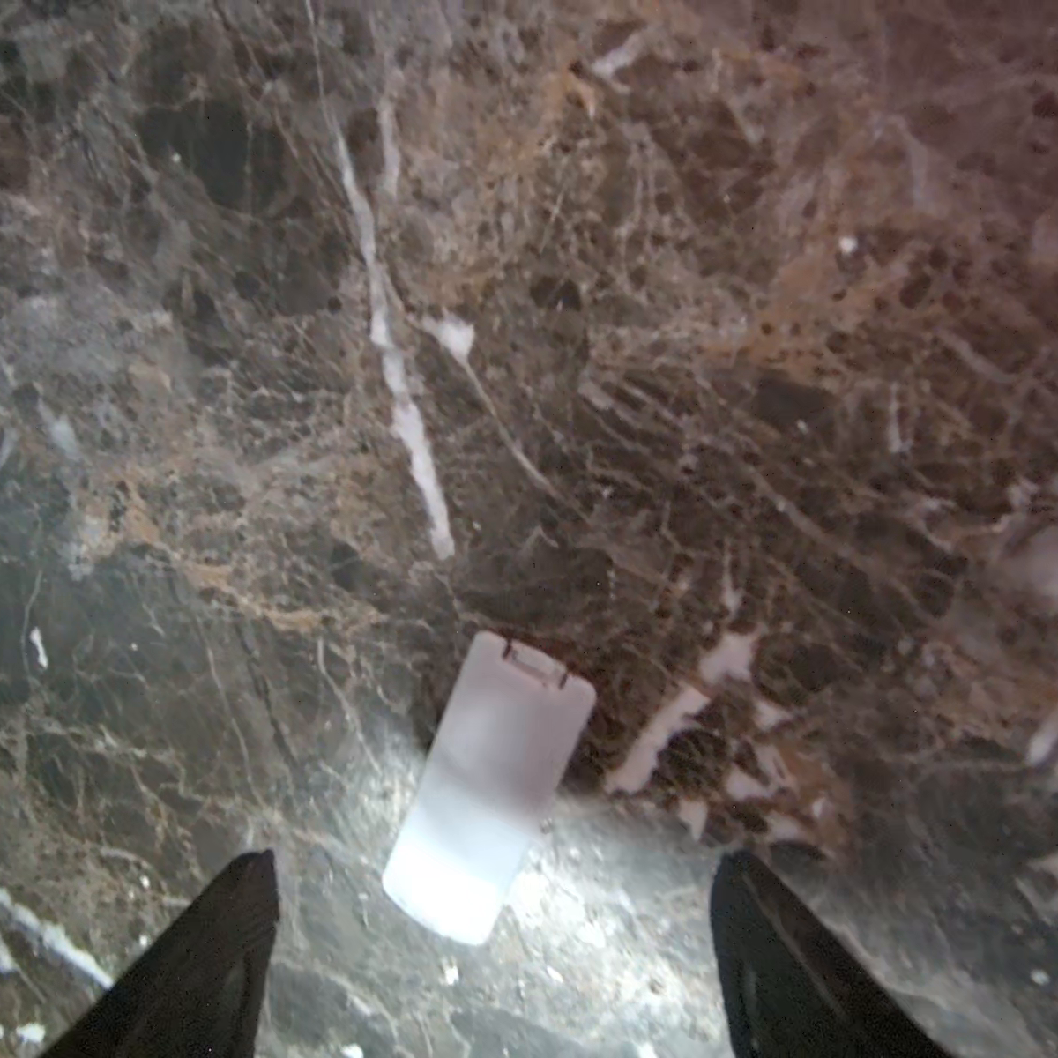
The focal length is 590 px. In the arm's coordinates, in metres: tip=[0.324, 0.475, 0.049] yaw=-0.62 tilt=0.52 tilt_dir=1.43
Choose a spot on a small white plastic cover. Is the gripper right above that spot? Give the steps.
Small white plastic cover: at (517, 714)
Where the gripper would land: (513, 822)
Error right in the picture ≈ 0.001 m
Error up in the picture ≈ 0.021 m
Picture right, in the arm's axes = (cos(yaw), sin(yaw)) = (cos(-0.62), sin(-0.62)) = (0.814, -0.581)
Picture up, in the arm's axes = (-sin(yaw), cos(yaw)) = (0.581, 0.814)
Move = error right × picture right + error up × picture up = 0.001 × (0.814, -0.581) + 0.021 × (0.581, 0.814) = (0.013, 0.017) m
Goal = tip + move = (0.324, 0.475) + (0.013, 0.017) = (0.337, 0.492) m
Distance to move = √(0.013² + 0.017²) = 0.021 m
Lined up (within 0.02 m)? 0.021 ≥ 0.02, so no
